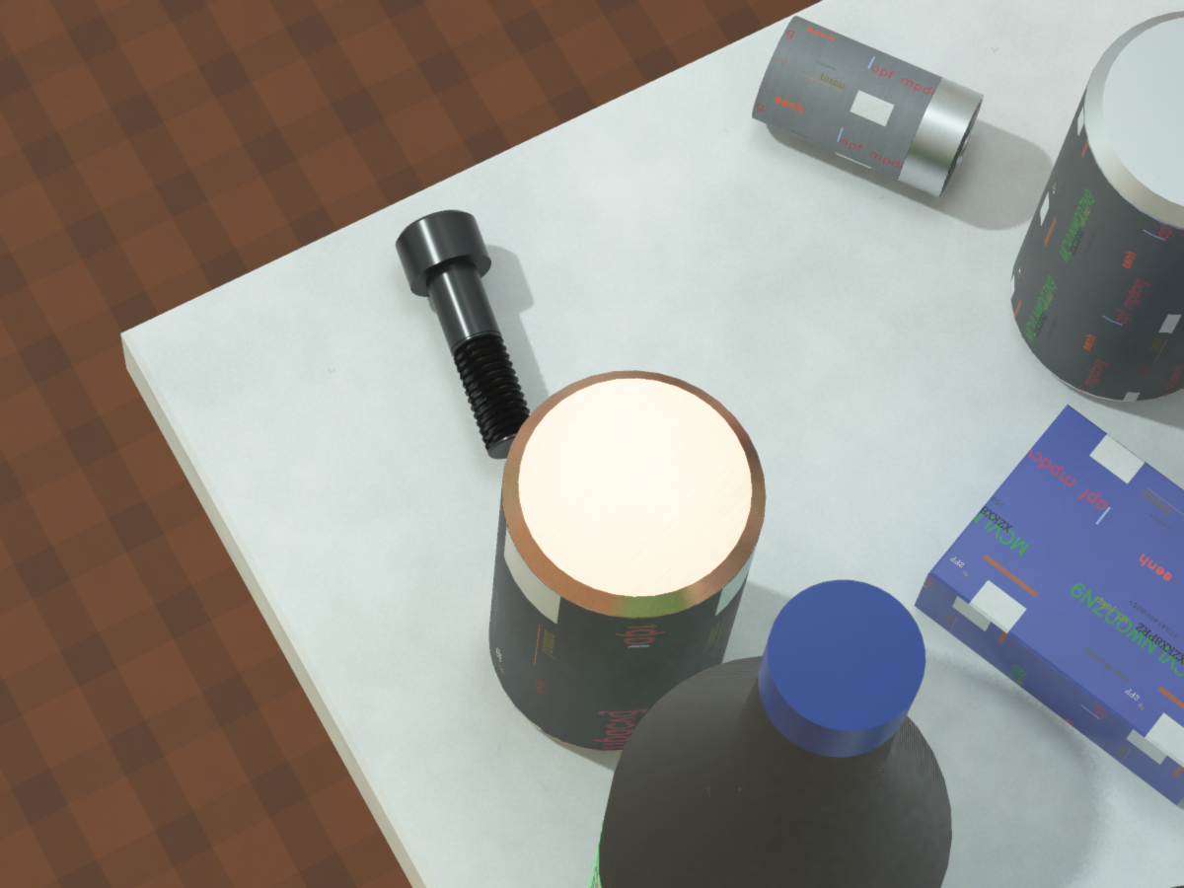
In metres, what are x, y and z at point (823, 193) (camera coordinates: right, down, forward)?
(0.069, -0.075, 1.009)

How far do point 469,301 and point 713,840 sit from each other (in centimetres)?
29.6

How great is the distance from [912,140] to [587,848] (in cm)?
22.7

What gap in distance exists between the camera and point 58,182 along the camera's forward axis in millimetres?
1881

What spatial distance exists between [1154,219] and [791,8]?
3.561ft

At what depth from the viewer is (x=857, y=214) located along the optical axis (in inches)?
39.63

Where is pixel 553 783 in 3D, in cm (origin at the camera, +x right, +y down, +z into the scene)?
(-1.1, 9.4, 93.6)

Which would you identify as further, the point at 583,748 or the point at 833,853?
the point at 583,748

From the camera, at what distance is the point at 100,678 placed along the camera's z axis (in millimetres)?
1775

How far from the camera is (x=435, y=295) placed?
971mm

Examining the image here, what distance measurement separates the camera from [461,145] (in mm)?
1903

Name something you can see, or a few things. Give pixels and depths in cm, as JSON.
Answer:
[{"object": "can", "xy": [620, 551], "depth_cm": 83.2}, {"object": "bottle", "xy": [787, 763], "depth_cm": 66.0}]

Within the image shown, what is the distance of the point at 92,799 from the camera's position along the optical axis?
1.750 meters

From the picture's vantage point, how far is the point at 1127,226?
2.926 ft

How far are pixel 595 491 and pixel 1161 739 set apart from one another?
0.188 metres

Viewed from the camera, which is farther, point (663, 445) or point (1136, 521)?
point (1136, 521)

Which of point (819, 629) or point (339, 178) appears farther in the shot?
point (339, 178)

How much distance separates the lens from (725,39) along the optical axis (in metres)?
1.938
